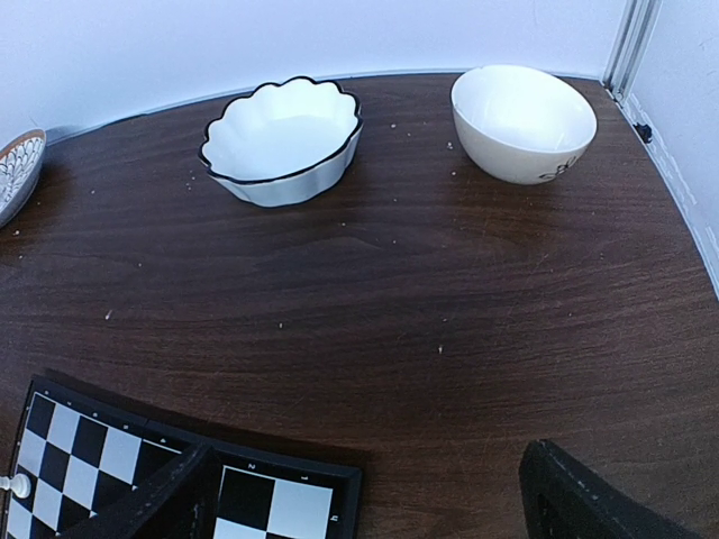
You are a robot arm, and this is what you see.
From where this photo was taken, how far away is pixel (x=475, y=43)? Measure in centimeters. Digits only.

38.7

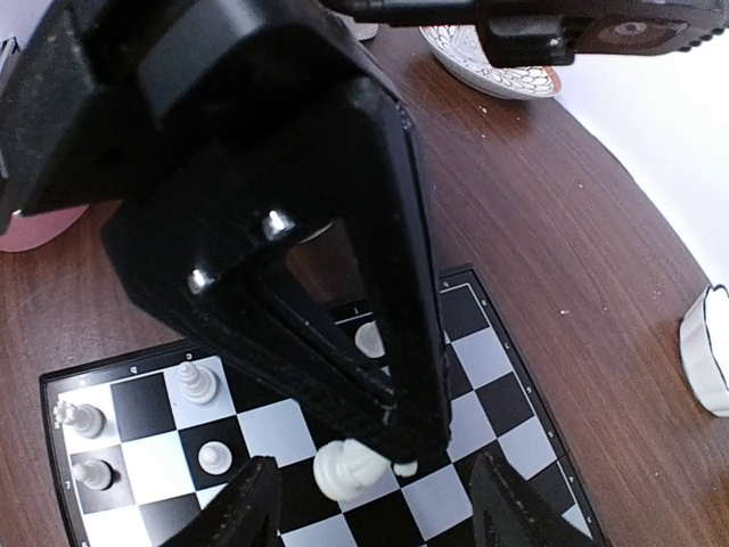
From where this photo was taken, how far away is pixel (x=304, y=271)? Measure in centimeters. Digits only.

24.3

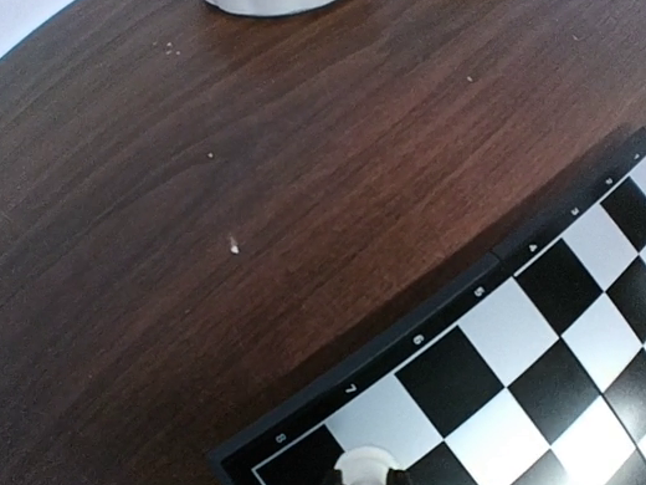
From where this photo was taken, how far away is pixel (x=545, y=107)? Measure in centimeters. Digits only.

21.0

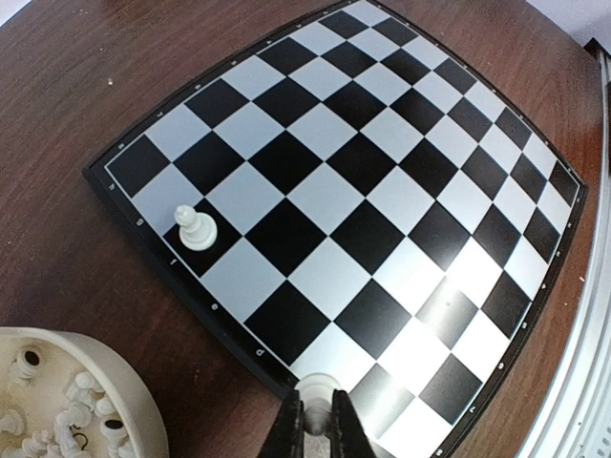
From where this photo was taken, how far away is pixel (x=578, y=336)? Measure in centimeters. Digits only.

19.0

